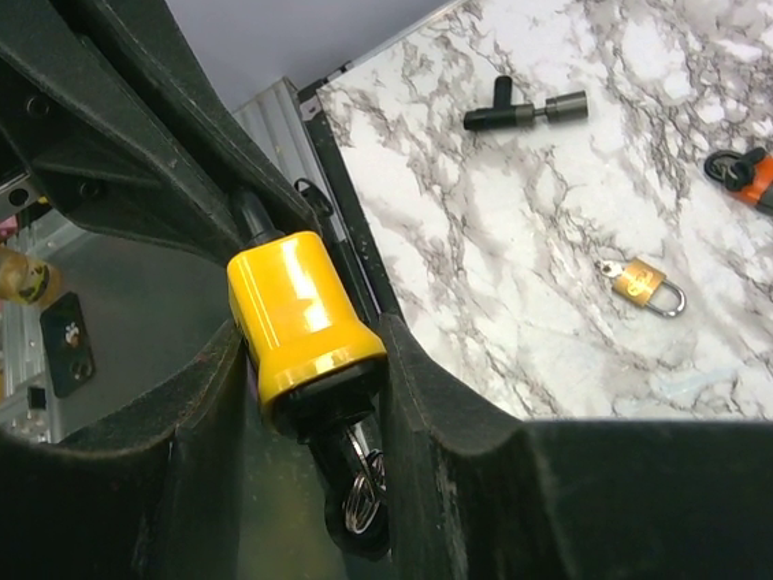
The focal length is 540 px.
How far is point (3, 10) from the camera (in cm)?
11.8
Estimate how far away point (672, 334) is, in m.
0.47
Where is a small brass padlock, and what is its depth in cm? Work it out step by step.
Position in the image: (636, 279)
Edge pixels: (631, 301), (651, 267)
Apparent size = sqrt((651 - 631)^2 + (301 - 267)^2) = 39 px
Physical size ≈ 3.6 cm
Depth = focal length * physical size / apparent size = 540 * 3.6 / 39 = 49.8 cm
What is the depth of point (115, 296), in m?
0.78
